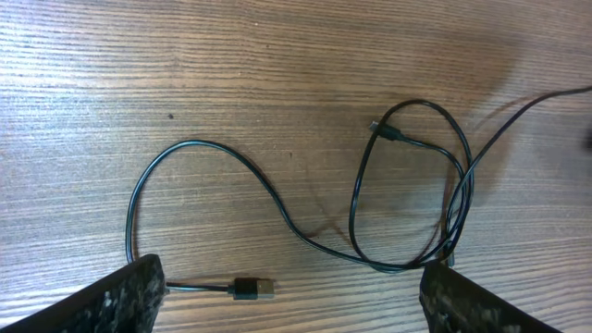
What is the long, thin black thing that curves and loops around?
A cable with connectors on its ends.
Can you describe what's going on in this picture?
A wooden surface with visible grain is seen from above, with a thin black cord lying across it in loose curves and a loop. Two dark, blurry gripper fingers poke in from the bottom edge. Part of the cord runs off toward the right side, where there is also a dark blurry shape.
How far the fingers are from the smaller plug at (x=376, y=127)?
about 15.2 cm
